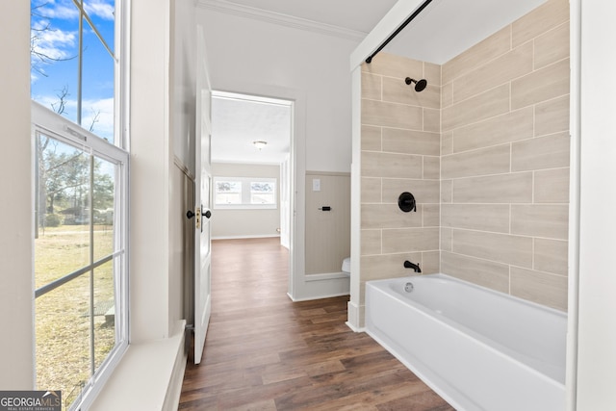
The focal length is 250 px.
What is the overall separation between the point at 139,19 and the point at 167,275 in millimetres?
1049

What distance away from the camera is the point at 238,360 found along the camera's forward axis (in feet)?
5.10

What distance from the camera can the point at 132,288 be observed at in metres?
1.01

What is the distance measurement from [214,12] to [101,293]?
2517 mm

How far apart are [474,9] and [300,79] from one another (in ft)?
5.10

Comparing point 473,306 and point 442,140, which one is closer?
point 473,306

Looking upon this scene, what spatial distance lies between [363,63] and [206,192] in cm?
156

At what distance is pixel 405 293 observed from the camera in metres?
2.02

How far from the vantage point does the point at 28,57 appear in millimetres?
357

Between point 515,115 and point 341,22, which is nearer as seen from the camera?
point 515,115

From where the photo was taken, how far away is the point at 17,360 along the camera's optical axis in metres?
0.34

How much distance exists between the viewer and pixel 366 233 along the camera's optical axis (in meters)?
1.99

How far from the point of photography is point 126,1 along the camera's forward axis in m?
1.00

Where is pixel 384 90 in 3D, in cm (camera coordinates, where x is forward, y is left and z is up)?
(201, -61, 92)

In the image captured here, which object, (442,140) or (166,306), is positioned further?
(442,140)

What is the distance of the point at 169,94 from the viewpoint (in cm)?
106

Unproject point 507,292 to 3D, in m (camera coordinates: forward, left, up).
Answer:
(1.72, -1.37, -0.59)

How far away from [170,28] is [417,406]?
2.04m

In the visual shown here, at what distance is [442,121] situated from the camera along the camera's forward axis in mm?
2195

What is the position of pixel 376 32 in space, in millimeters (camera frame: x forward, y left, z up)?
(1733, -474, 1194)

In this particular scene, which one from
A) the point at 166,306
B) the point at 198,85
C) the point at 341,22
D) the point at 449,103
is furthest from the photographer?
the point at 341,22

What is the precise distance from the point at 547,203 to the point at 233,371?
210 centimetres

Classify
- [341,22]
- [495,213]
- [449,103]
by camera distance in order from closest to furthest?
[495,213] → [449,103] → [341,22]
